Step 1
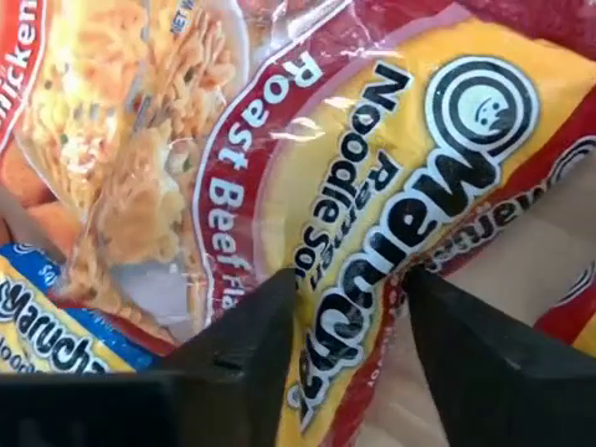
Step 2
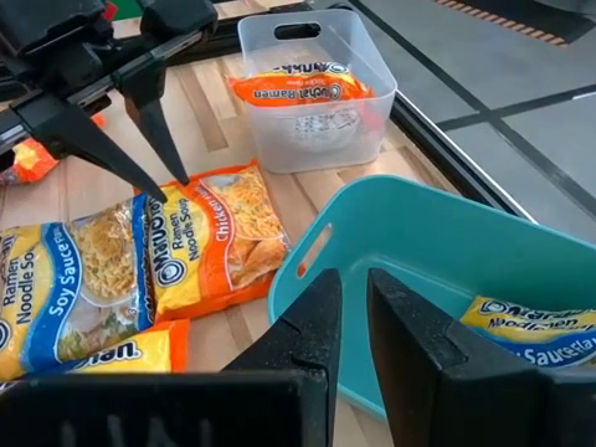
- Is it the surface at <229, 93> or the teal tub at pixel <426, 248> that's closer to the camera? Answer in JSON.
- {"value": "teal tub at pixel <426, 248>"}
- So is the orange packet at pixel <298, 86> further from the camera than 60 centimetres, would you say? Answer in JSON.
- {"value": false}
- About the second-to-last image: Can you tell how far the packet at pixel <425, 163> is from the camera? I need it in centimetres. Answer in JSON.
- {"value_cm": 7.8}
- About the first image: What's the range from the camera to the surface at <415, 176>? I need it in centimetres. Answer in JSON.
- {"value_cm": 7.9}
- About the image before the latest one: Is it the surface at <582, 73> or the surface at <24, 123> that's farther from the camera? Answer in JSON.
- {"value": "surface at <24, 123>"}
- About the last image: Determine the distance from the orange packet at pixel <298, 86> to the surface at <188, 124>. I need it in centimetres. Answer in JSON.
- {"value_cm": 16.9}
